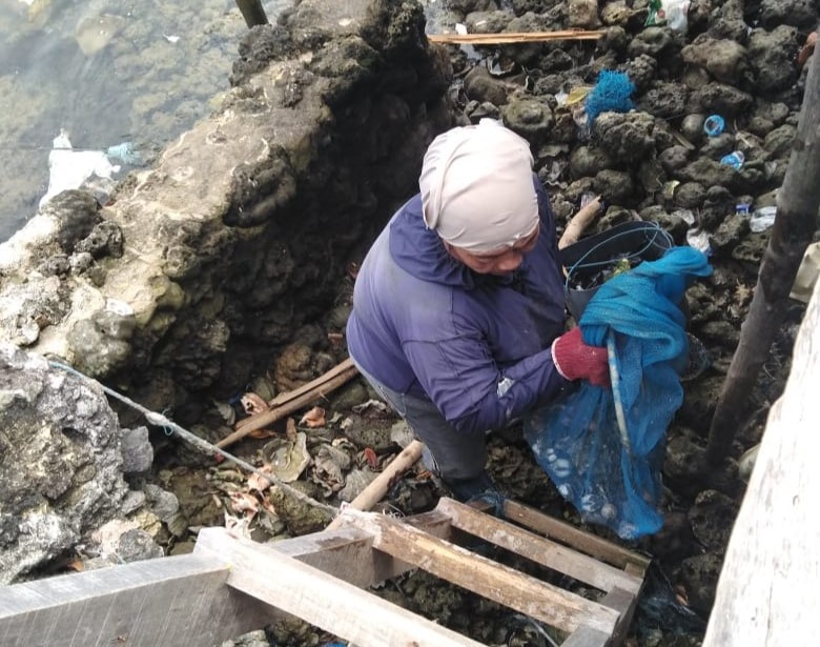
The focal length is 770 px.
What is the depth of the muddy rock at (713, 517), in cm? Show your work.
Opposite edges: (725, 494), (706, 549)
Physical span ~ 26.8 cm
Span in the image = sqrt((725 - 706)**2 + (549 - 494)**2) = 58 px
Depth = focal length * physical span / span in the image = 770 * 26.8 / 58 = 355.8 cm
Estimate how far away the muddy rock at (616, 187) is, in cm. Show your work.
Opposite edges: (593, 185), (634, 185)
Physical span ~ 25.1 cm
Span in the image = 634 - 593 = 41 px
Depth = focal length * physical span / span in the image = 770 * 25.1 / 41 = 471.4 cm
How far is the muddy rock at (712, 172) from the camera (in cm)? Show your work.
Opposite edges: (681, 169), (734, 184)
Physical span ~ 33.6 cm
Span in the image = sqrt((734 - 681)**2 + (184 - 169)**2) = 55 px
Depth = focal length * physical span / span in the image = 770 * 33.6 / 55 = 470.4 cm
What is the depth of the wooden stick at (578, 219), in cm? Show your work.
Opposite edges: (599, 196), (559, 249)
Physical span ~ 39.9 cm
Span in the image = sqrt((599 - 559)**2 + (249 - 196)**2) = 66 px
Depth = focal length * physical span / span in the image = 770 * 39.9 / 66 = 465.5 cm
